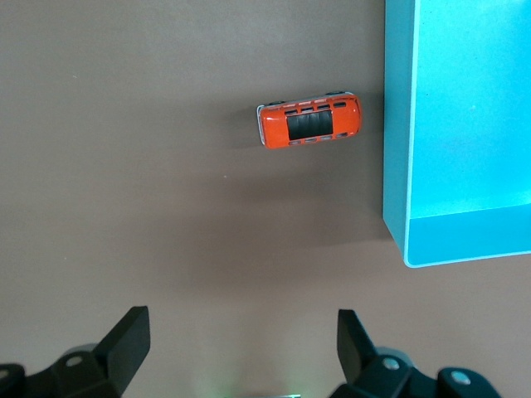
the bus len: 0.12 m.
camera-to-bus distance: 0.36 m.
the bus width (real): 0.05 m.
